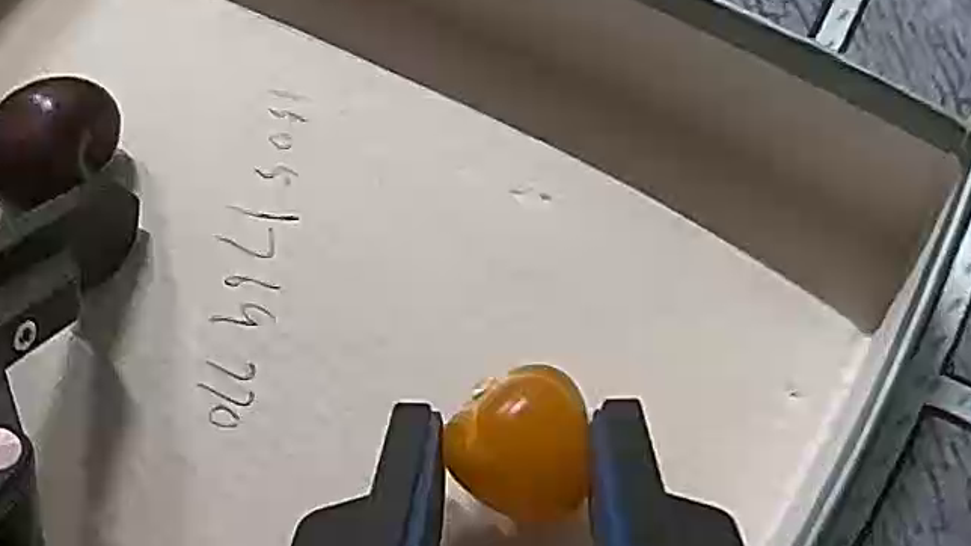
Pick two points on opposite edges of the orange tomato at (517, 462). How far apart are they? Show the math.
Physical size ~ 2.0 cm
Edge pixels: (517, 367), (517, 525)
Apparent size = 525 - 367 = 158 px
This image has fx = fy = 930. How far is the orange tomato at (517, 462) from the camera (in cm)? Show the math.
Depth = focal length * physical size / apparent size = 930 * 2.0 / 158 = 11.8 cm
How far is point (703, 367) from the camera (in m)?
0.14
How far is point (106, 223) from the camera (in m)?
0.15
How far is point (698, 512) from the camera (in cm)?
9.3
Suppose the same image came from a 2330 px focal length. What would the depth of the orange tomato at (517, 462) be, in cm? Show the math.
Depth = focal length * physical size / apparent size = 2330 * 2.0 / 158 = 29.5 cm
